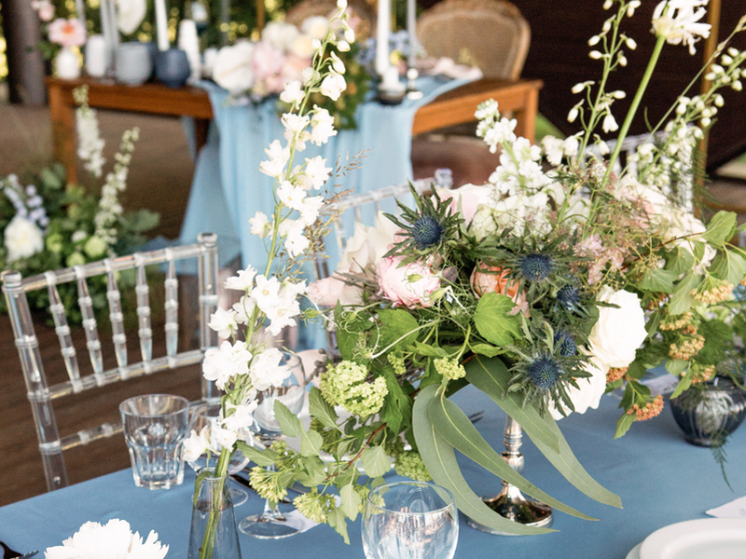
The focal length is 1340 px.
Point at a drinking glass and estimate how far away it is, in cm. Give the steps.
Location: (267, 437)
Edges: (267, 538), (287, 353)
Size in pixels = sqrt((287 - 267)**2 + (538 - 353)**2) = 186 px
Actual size ~ 21.7 cm
Depth = focal length * actual size / size in pixels = 1340 * 21.7 / 186 = 156.3 cm
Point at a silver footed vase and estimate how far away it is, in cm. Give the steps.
Location: (512, 493)
Edges: (509, 415), (513, 534)
Size in pixels = sqrt((513 - 509)**2 + (534 - 415)**2) = 119 px
Actual size ~ 13.7 cm
Depth = focal length * actual size / size in pixels = 1340 * 13.7 / 119 = 154.3 cm
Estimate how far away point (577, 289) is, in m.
1.439
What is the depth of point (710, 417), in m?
1.647
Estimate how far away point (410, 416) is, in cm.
143.6
